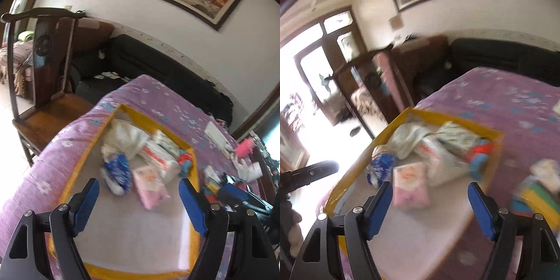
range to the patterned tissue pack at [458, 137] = 225 millimetres
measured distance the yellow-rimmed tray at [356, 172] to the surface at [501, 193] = 277 millimetres
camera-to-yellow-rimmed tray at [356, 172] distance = 253 millimetres
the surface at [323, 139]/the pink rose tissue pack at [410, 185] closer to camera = The pink rose tissue pack at [410, 185]
